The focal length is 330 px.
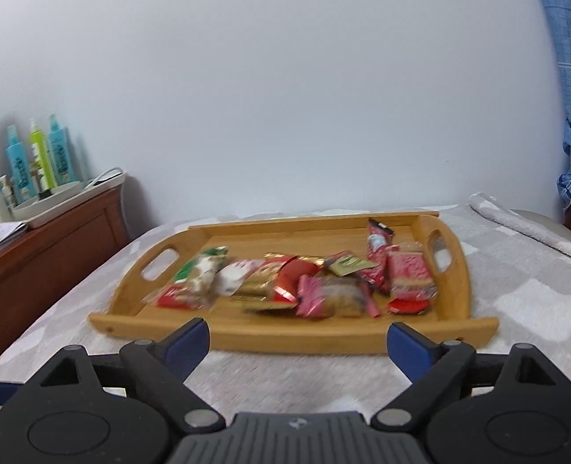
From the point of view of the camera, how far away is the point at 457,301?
0.791 ft

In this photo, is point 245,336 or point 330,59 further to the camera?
point 330,59

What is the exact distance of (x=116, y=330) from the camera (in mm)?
294

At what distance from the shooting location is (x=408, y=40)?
49.5cm

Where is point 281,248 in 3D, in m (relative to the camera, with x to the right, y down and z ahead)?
(-0.005, 0.022, 0.435)

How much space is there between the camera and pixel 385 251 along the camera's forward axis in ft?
1.100

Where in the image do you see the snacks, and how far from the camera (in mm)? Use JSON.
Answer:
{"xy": [303, 278], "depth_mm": 299}

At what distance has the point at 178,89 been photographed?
0.630 meters

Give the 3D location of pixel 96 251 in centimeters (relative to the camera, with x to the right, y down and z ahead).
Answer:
(-39.7, 3.7, 60.9)

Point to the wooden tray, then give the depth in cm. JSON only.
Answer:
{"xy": [347, 340], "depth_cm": 23.3}

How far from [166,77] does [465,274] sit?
667mm

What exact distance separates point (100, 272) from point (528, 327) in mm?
616

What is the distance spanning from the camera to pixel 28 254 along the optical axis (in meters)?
0.435

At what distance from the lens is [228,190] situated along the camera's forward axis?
69.8 cm

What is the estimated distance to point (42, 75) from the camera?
26.90 inches

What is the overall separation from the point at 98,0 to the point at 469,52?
84.3cm

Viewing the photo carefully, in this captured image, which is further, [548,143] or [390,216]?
[548,143]

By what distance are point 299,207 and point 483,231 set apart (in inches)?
14.52
